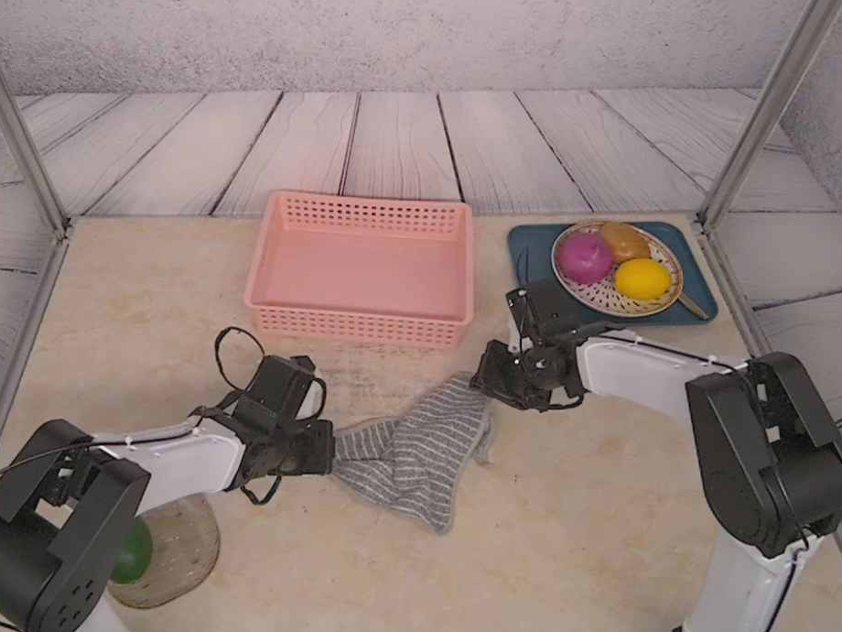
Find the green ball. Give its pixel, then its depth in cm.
(129, 564), 80.2 cm
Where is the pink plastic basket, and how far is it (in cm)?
(397, 256), 118.0 cm
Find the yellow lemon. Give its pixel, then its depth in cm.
(638, 278), 109.3 cm
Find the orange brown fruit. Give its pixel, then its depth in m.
(625, 242), 1.115 m
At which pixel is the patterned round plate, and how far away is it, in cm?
(615, 304), 109.5 cm
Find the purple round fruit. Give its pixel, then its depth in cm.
(582, 256), 108.9 cm
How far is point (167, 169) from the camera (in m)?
1.193
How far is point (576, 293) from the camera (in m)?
1.087
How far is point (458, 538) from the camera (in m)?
0.879
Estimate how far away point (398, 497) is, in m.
0.879
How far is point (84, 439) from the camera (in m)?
0.519
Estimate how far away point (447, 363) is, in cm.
104.0
